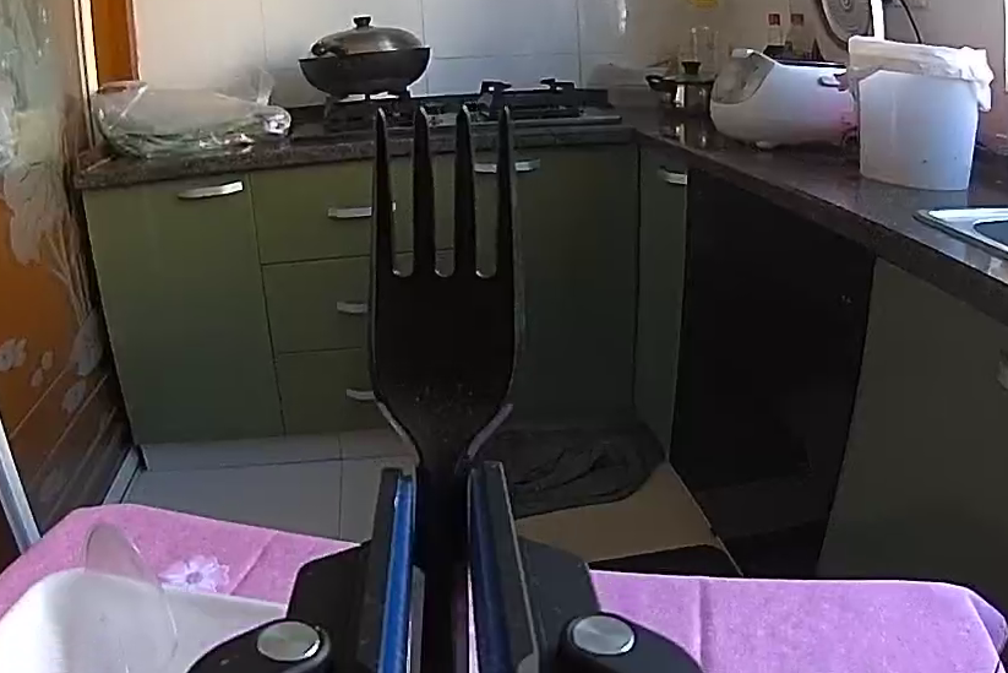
### Scanning the photo bottom row first and moving up, which gets encountered earlier, the black fork at (445, 288) or the rice cooker at (783, 99)?
the black fork

### Which of the black fork at (445, 288) or the rice cooker at (783, 99) leaves more empty space between itself and the bottom of the image?
the rice cooker

### Sweeping across the picture rightward, which of the rice cooker at (783, 99) or the wok at (368, 55) gets touched last?
the rice cooker

### Flicking between left and right images of a stereo camera here, which would appear to jump less: the black fork at (445, 288) or the wok at (368, 55)?
the wok

### Where, right or left, would the white bucket at (919, 123) be in a top-bottom flipped copy of the picture?
right

### Should the operator aim the camera further right or left to push the white bucket at (919, 123) out of the frame sooner?
left

